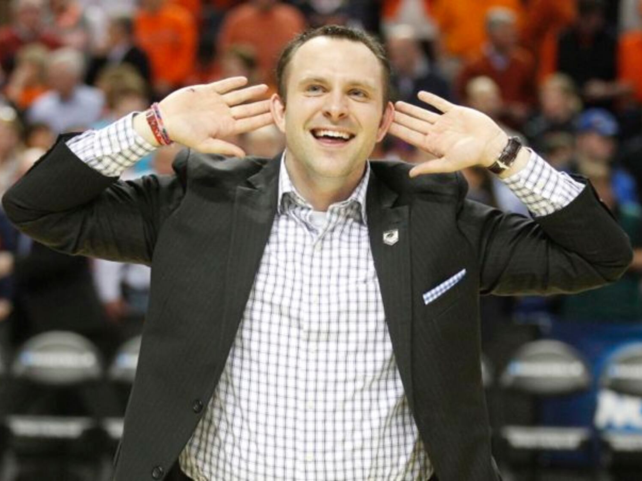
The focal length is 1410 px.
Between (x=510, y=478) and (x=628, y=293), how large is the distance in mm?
1576

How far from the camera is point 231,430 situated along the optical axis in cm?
411

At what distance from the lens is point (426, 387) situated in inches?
158

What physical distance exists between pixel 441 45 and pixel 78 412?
6458mm

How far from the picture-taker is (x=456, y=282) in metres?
4.12

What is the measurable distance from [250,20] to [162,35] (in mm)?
941

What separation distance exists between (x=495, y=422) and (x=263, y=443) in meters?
4.52

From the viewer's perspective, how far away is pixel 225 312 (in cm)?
404

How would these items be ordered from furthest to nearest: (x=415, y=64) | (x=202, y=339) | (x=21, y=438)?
(x=415, y=64) → (x=21, y=438) → (x=202, y=339)

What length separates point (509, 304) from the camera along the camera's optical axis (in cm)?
943

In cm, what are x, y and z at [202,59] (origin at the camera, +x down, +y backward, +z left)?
(-166, -1294, 109)

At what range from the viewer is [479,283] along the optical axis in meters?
4.24

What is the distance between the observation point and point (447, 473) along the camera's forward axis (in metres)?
4.01

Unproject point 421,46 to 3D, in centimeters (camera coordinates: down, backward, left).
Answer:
(-187, -1355, -97)

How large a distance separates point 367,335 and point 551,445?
4682 mm

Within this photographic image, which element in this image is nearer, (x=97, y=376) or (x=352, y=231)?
(x=352, y=231)

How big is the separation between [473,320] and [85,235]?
3.83 feet

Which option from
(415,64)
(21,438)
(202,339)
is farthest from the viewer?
(415,64)

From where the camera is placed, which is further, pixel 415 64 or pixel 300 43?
pixel 415 64

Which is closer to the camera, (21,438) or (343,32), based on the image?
(343,32)

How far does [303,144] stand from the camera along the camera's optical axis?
4160 mm

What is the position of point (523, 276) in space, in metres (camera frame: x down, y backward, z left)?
(0.11, -4.23, -0.61)

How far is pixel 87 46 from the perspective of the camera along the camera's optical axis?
13400mm
